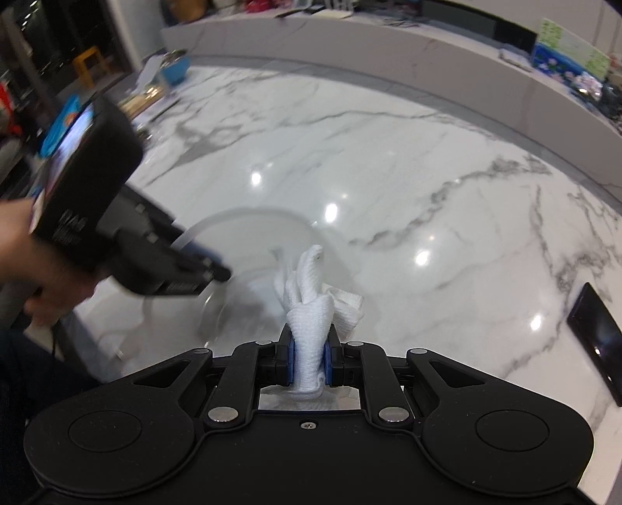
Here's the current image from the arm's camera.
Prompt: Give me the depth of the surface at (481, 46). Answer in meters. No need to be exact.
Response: 0.90

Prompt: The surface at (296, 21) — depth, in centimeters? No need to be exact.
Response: 116

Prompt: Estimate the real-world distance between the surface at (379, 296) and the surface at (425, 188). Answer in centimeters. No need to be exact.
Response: 15

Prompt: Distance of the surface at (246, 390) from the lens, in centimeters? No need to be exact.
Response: 7

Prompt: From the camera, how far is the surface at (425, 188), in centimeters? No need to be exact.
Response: 32

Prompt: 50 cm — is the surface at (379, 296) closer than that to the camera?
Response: Yes.

